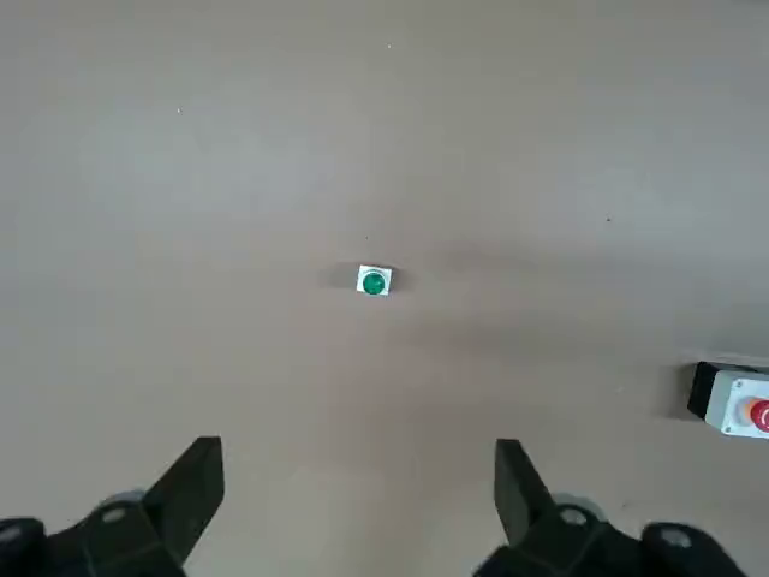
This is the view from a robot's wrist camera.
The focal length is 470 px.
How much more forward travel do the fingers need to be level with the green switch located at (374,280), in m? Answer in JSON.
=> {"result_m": 0.364}
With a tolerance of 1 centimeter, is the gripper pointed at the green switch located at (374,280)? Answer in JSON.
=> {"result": false}
